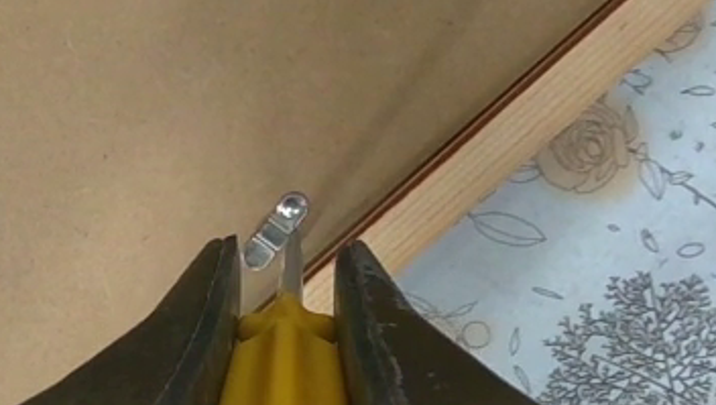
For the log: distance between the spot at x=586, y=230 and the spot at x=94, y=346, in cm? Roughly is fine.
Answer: 14 centimetres
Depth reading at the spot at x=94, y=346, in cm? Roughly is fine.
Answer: 25 centimetres
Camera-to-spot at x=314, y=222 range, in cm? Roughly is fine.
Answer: 24 centimetres
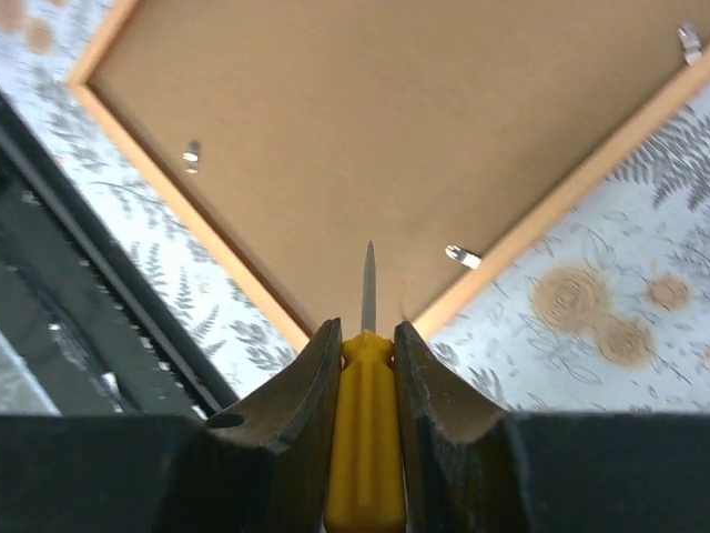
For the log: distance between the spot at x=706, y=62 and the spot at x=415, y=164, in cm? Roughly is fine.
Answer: 17 centimetres
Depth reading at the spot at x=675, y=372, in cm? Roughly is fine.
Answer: 28 centimetres
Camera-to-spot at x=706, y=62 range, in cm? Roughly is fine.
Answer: 25 centimetres
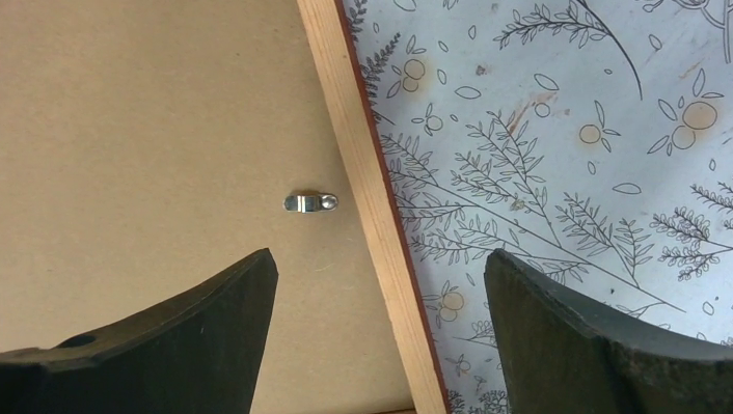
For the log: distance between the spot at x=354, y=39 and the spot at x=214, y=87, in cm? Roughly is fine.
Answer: 6 centimetres
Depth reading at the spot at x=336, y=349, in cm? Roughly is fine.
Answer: 23 centimetres
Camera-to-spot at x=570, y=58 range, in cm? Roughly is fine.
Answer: 18 centimetres
